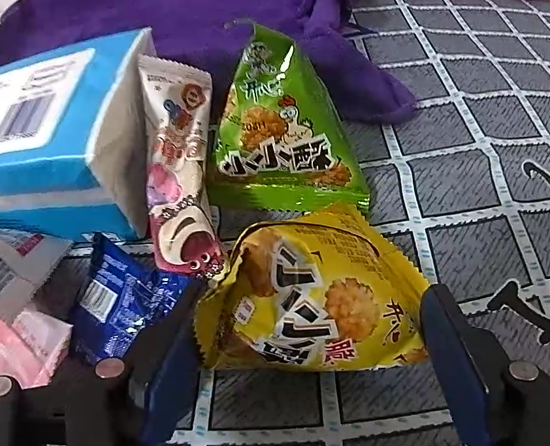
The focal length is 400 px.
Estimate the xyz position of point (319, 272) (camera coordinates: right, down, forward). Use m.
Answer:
(0.011, 0.012, 0.098)

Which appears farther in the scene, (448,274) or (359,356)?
(448,274)

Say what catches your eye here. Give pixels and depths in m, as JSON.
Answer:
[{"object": "yellow snack bag", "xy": [316, 298], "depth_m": 0.097}, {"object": "pink bear wrapper", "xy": [179, 168], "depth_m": 0.152}, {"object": "green bag", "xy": [277, 135], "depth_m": 0.141}, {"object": "blue packet", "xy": [120, 298], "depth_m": 0.137}]

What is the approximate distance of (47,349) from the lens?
0.120 m

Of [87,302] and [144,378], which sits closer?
[144,378]

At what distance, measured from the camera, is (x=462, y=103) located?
0.627 feet

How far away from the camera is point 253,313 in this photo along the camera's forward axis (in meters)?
0.099

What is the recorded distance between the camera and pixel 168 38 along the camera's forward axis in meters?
0.270

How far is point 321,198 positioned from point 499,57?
0.169 metres

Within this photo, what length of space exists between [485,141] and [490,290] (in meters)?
0.080

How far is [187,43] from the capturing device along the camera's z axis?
261 millimetres

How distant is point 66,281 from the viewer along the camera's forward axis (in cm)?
16.0

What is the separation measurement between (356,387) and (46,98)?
167 mm

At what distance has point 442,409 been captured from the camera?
11.2cm

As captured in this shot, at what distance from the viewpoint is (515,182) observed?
0.519ft

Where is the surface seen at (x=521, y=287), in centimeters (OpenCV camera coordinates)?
(9.3, 2.7, 13.1)

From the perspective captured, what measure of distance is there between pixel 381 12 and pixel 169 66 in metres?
0.175

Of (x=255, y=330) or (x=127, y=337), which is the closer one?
(x=255, y=330)
